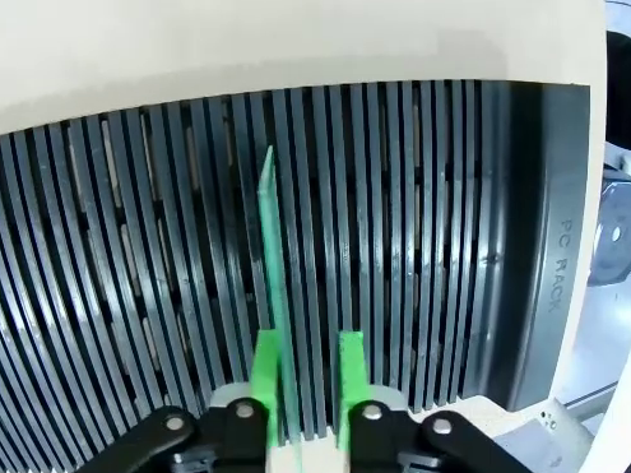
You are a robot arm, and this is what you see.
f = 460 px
The z-distance from the camera to the surface at (454, 216) is 0.208 m.
From the camera's viewpoint, the farther of the slotted PC rack at (84, 297) and the surface at (623, 43) is the surface at (623, 43).
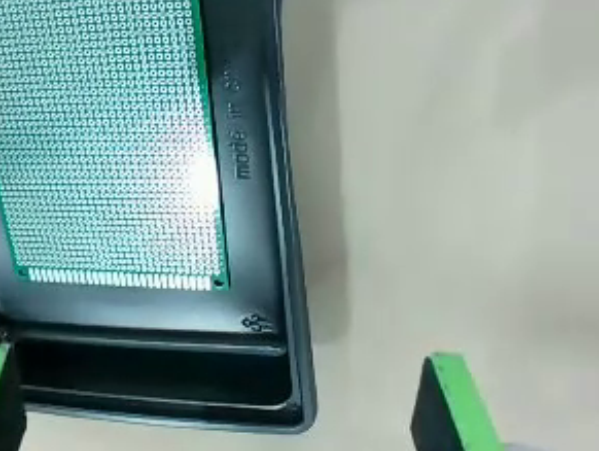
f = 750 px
The z-distance from the camera to the surface at (579, 215) is 0.222 m.
From the camera's viewpoint, the farther of the surface at (513, 155) and the surface at (303, 439) is the surface at (303, 439).
